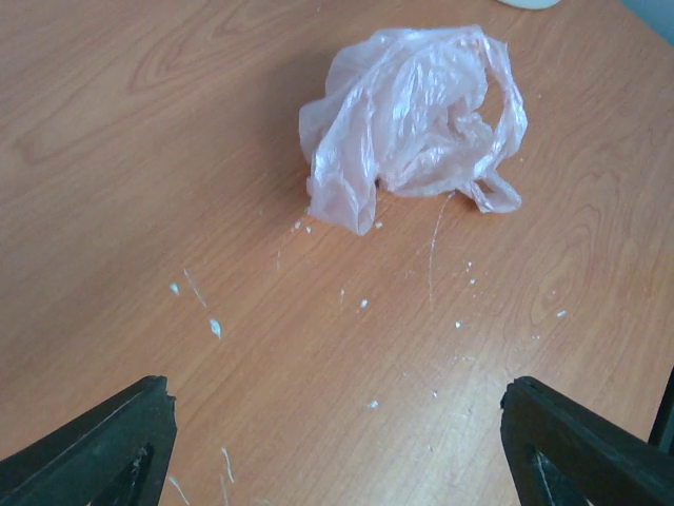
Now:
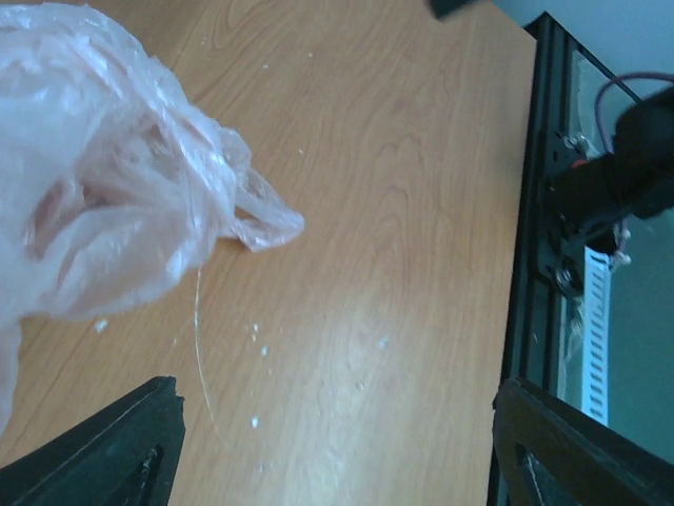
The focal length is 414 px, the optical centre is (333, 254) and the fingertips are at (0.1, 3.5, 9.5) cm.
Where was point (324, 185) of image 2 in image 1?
[534, 187]
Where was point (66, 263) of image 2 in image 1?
[411, 159]
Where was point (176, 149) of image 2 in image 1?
[506, 98]
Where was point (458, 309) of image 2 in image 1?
[632, 316]
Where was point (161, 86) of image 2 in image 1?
[508, 63]
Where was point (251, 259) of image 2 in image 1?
[475, 218]
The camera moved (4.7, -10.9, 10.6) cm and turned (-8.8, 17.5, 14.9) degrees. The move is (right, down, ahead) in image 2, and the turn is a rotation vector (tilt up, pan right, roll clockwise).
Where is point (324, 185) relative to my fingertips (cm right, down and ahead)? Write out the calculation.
Match in image 1: (534, 187)
Lens distortion: small
Without the rotation = (534, 187) rotated by (8.8, -17.5, -14.9) degrees = (370, 97)
Shift in y = 97 - 185 = -88 px
Pixels from centre = 97 - 254 = -157 px
Depth = (focal length · move down - pixels from centre · move ahead) / shift = (414 · (-10.9) - (-157) · 10.6) / (-88) = (-4512.6 - (-1664.2)) / (-88) = -2848.4 / (-88) = 32.4 cm
Right of the camera = (x - centre x) · depth / focal length = (324 - 333) · 32.4 / 414 = -0.7 cm
Down from the camera = (y - centre y) · depth / focal length = (185 - 254) · 32.4 / 414 = -5.4 cm
From the fingertips = (right, down, depth) - fingertips = (-0.7, -5.4, 32.4) - (0.1, 3.5, 9.5) = (-0.8, -8.9, 22.9) cm
If I closed now, would that point be between the fingertips? no
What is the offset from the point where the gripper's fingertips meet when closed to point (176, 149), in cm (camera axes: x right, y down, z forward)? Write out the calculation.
Match in image 1: (506, 98)
Lens distortion: small
Without the rotation = (506, 98) rotated by (8.8, -17.5, -14.9) degrees = (326, 9)
Shift in x = 326 - 176 = 150 px
Pixels from centre = 326 - 333 = -7 px
Depth = (focal length · move right - pixels from centre · move ahead) / shift = (414 · 4.7 - (-7) · 10.6) / 150 = (1945.8 - (-74.2)) / 150 = 2020 / 150 = 13.5 cm
Right of the camera = (x - centre x) · depth / focal length = (176 - 333) · 13.5 / 414 = -5.1 cm
Down from the camera = (y - centre y) · depth / focal length = (149 - 254) · 13.5 / 414 = -3.4 cm
From the fingertips = (right, down, depth) - fingertips = (-5.1, -3.4, 13.5) - (0.1, 3.5, 9.5) = (-5.2, -6.9, 4.0) cm
If I closed now, would that point be between the fingertips? no
